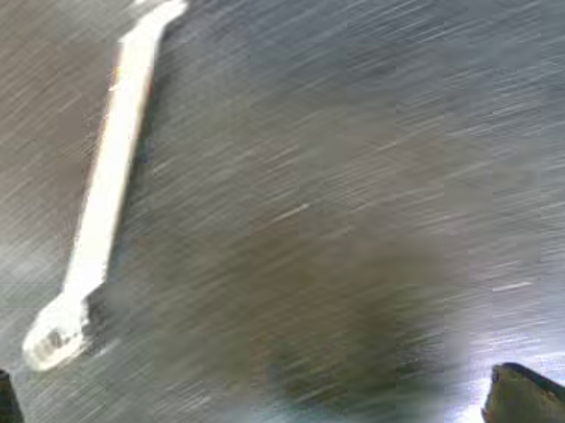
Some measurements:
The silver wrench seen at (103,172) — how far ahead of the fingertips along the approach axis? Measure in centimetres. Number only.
15.9
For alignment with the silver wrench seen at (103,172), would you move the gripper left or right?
left
